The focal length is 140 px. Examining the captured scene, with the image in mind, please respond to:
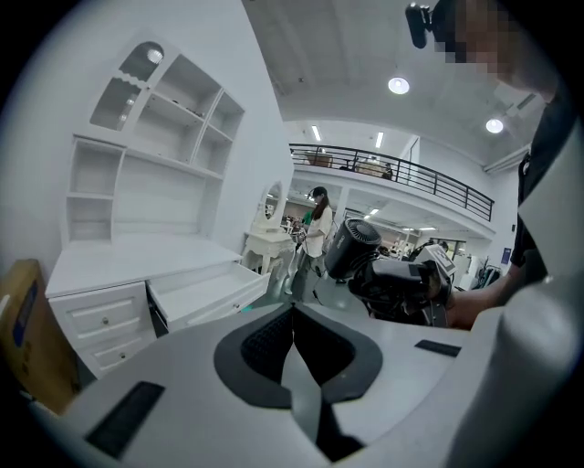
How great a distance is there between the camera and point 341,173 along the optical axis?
148.64 inches

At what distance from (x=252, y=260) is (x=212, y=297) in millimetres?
1380

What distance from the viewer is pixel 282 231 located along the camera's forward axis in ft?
7.954

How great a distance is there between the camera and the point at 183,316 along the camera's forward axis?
1.075 feet

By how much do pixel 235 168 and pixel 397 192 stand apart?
4.050m

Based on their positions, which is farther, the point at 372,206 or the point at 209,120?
the point at 372,206

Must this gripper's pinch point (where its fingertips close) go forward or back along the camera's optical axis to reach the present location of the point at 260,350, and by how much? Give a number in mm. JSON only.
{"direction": "back", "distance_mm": 46}

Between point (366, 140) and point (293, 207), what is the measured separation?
13.425 ft

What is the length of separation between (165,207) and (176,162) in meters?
0.391

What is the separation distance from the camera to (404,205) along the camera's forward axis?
3.507 meters

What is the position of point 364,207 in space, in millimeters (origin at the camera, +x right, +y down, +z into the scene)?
(2770, -976, 4792)

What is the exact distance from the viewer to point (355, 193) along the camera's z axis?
397.6 cm

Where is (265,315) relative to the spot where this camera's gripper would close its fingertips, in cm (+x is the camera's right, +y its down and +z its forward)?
(-2.5, 0.1, -2.6)

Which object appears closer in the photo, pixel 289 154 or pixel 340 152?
pixel 289 154

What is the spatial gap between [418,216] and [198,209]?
5939 millimetres

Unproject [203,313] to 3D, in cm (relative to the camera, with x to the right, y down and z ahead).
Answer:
(-30.9, 28.6, 40.4)

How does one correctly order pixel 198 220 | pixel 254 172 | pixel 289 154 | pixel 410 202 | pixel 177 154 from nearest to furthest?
pixel 177 154 → pixel 198 220 → pixel 254 172 → pixel 289 154 → pixel 410 202

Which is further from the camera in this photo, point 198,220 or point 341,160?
point 341,160

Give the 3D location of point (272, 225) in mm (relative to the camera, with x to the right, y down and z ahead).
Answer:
(-307, -142, 2272)

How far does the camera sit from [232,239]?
5.120 feet

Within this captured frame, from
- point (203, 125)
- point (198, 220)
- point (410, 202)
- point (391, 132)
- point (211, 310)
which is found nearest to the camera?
point (211, 310)

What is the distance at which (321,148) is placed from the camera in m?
4.300

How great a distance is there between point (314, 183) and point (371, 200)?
2.084 meters

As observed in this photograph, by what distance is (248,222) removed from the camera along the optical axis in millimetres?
1784

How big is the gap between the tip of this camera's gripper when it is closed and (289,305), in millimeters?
14

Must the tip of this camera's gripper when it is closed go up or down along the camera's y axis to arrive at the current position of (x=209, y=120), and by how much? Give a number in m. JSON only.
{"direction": "up", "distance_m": 0.811}

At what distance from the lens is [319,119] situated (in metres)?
4.040
